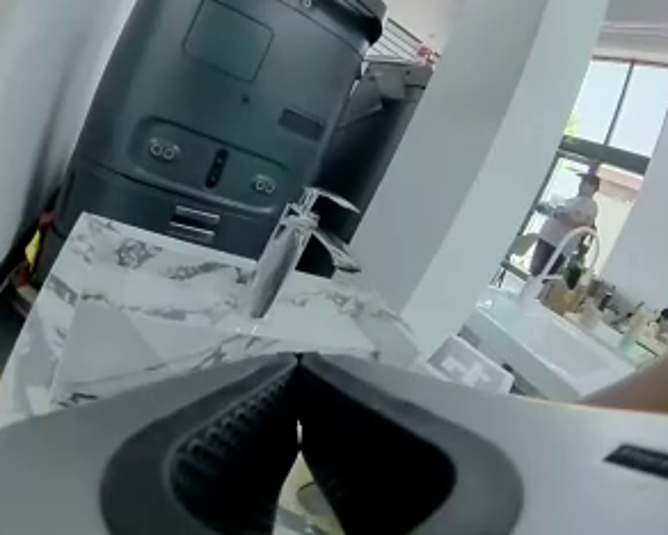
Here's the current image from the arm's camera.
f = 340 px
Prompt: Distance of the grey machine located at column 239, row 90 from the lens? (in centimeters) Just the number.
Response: 60.2

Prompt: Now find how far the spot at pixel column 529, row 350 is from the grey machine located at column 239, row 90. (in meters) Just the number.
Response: 0.814

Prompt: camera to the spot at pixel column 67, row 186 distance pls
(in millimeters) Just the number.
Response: 594

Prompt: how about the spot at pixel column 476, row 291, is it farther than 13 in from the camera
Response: yes

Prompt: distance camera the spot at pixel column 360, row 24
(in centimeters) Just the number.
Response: 65.7

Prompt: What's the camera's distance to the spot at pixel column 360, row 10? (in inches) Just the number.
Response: 23.9

